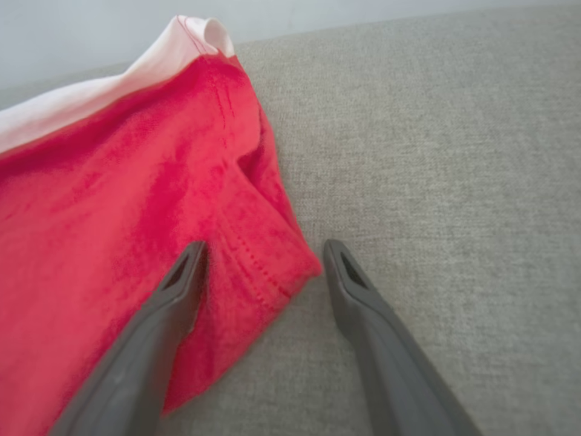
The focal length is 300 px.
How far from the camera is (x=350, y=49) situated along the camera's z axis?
0.515 ft

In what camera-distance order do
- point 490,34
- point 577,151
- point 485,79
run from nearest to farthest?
1. point 577,151
2. point 485,79
3. point 490,34

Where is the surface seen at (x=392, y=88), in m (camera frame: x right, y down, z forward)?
(0.046, -0.058, 0.134)

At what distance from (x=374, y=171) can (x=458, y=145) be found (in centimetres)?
3.3

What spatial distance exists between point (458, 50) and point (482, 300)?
125 millimetres

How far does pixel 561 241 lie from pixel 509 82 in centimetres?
7.7

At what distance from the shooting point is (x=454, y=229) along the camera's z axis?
0.309 feet

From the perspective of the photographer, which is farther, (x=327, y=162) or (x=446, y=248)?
(x=327, y=162)

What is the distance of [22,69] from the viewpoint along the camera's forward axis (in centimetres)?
34.4

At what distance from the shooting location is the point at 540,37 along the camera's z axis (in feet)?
0.485

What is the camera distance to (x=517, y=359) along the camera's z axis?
7.5 cm

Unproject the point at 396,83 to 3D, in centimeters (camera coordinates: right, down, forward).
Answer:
(4.8, -6.1, 13.5)

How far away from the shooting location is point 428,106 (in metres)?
0.124

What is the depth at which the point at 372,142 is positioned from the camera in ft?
0.387

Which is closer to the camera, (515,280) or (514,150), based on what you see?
(515,280)

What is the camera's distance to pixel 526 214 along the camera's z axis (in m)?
0.095

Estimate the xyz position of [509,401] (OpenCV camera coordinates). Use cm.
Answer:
(5.3, 4.4, 7.1)

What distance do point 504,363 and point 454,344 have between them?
12 millimetres

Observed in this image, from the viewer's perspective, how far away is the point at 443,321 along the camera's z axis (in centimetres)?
8.1

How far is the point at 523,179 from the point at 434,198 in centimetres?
3.1

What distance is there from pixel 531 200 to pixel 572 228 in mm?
14

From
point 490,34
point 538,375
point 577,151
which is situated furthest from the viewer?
point 490,34
